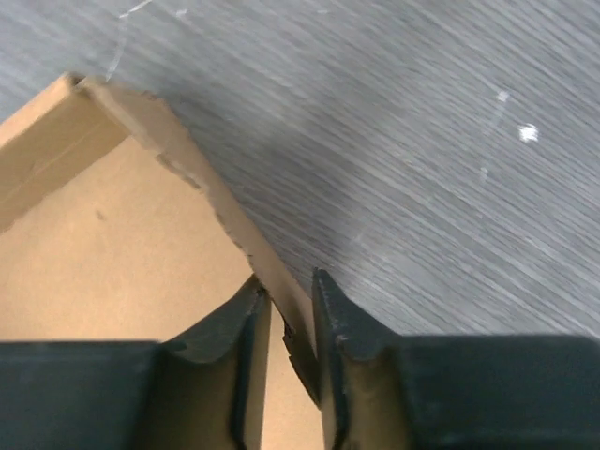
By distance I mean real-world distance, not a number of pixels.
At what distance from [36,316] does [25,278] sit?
0.02 metres

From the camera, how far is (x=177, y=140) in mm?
143

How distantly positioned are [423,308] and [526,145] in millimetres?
85

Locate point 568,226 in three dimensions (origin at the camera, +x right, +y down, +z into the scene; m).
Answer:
(0.123, -0.001, 0.163)

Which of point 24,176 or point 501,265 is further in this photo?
point 501,265

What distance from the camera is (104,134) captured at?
14.8cm

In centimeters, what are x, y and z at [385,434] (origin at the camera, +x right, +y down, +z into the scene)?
(0.9, 2.0, 3.5)

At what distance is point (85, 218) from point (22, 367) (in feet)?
0.50

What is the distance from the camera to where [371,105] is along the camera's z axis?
153mm

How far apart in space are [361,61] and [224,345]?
12.6cm

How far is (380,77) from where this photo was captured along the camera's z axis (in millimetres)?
151

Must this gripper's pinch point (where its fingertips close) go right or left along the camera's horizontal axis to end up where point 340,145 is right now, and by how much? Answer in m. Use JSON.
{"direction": "right", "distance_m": 0.022}

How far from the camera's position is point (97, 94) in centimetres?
11.6

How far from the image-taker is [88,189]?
0.16m

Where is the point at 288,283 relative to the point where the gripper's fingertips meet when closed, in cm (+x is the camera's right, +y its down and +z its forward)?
(-0.1, 0.5, 0.4)

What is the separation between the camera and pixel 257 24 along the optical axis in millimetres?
147

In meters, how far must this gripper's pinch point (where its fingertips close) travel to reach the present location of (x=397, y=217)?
0.06

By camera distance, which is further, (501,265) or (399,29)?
(501,265)

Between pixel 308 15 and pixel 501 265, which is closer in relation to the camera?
pixel 308 15

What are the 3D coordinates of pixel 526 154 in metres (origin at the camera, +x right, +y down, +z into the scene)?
(0.099, -0.032, 0.156)

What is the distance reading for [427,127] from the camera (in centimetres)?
15.5

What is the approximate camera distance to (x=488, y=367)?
0.107 feet

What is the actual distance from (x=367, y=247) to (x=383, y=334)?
0.09 meters

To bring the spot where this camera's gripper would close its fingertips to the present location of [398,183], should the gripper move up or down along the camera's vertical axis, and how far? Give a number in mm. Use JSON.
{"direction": "up", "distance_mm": 38}
